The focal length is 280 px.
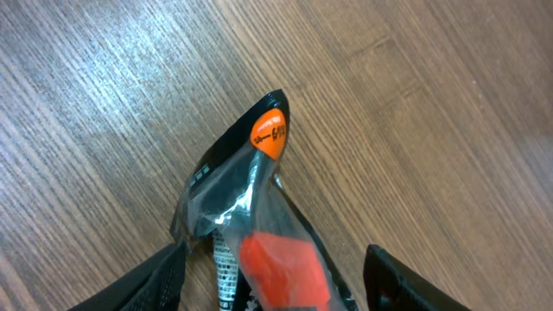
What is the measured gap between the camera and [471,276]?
170 mm

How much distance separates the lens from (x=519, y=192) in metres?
0.20

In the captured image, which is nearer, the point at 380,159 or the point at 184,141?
the point at 184,141

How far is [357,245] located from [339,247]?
0.01 meters

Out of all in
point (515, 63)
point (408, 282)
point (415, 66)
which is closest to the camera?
point (408, 282)

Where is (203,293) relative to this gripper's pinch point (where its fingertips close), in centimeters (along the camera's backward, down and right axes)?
(-2.4, 2.4, -3.0)

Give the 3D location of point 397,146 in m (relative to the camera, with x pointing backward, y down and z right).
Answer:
(-0.168, -0.005, 0.074)

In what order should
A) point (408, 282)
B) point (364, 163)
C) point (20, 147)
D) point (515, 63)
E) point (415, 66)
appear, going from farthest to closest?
point (515, 63)
point (415, 66)
point (364, 163)
point (20, 147)
point (408, 282)

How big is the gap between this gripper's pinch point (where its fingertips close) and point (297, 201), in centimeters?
4.9

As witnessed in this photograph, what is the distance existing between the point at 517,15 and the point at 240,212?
29.4cm

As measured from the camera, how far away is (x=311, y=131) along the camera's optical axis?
0.491ft

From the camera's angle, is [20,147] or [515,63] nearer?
[20,147]

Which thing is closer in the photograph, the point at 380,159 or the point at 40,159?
the point at 40,159

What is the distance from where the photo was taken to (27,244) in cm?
10.2

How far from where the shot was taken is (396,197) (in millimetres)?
161

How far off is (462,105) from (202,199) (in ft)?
0.63

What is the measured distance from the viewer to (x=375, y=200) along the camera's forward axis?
0.16 meters

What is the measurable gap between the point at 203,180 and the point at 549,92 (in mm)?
295

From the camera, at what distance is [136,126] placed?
0.12 meters

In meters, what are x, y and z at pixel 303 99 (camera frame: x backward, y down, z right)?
(-0.151, -0.030, 0.016)

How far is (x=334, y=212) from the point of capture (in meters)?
0.15

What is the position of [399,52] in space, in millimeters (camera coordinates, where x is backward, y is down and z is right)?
(-182, -67, 82)

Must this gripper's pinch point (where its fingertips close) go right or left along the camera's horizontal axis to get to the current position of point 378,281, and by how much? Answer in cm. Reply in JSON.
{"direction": "right", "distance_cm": 3.1}

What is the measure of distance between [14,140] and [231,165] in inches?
3.39

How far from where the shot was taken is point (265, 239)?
94 millimetres

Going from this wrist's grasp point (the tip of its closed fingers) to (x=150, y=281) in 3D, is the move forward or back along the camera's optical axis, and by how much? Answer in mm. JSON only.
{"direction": "back", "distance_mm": 24}

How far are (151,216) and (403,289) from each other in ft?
0.32
